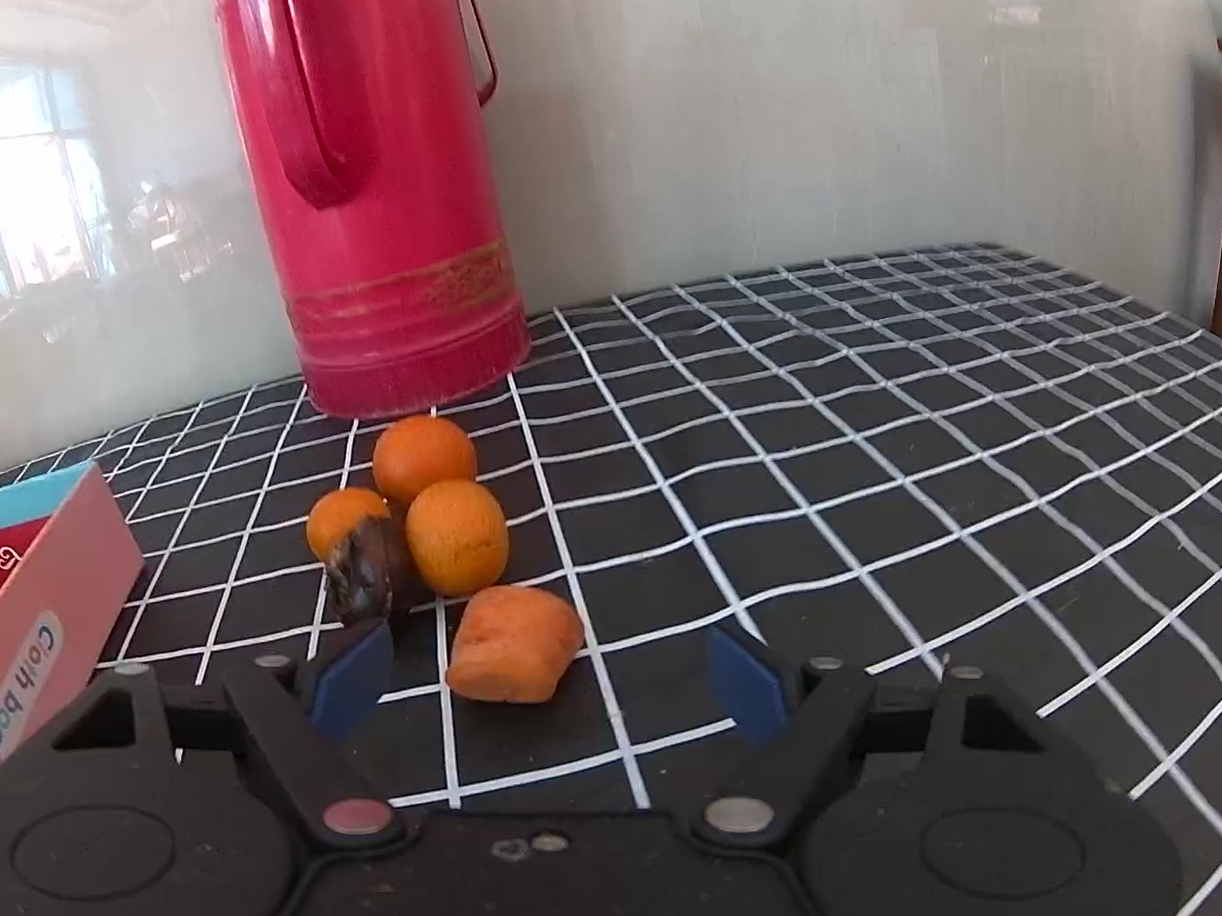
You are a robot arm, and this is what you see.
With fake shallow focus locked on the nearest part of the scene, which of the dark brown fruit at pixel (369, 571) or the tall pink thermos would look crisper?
the dark brown fruit
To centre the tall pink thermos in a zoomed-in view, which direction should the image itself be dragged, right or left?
right
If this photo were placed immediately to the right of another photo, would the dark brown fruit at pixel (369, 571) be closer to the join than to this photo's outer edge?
yes
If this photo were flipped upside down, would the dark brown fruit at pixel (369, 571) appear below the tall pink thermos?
no
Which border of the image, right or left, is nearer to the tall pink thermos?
left
